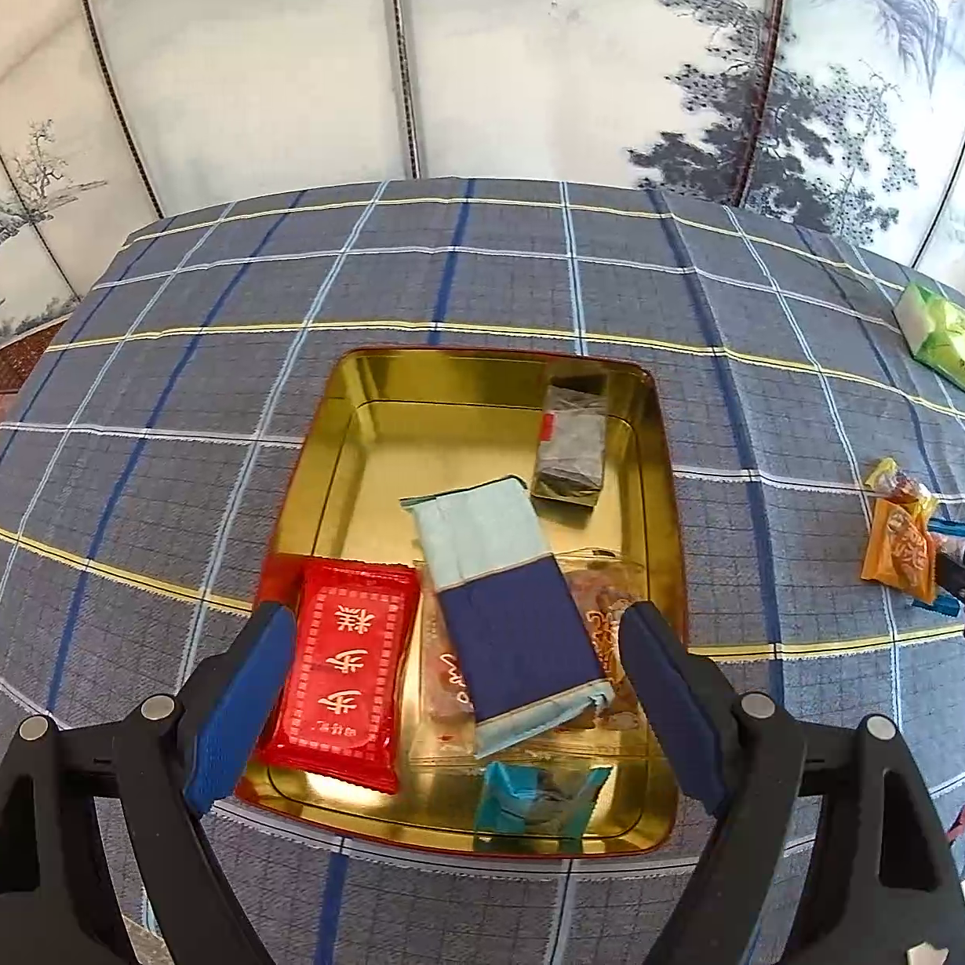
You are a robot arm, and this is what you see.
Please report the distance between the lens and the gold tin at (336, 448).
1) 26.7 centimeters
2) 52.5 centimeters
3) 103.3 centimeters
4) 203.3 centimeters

1

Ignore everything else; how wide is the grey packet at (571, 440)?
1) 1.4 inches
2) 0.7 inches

1

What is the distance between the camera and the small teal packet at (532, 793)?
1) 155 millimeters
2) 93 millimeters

1

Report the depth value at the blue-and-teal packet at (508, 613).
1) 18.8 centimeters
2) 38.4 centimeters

1

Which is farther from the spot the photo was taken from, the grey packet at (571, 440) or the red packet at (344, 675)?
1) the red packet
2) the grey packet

2

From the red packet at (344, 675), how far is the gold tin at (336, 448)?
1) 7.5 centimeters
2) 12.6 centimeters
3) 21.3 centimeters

2

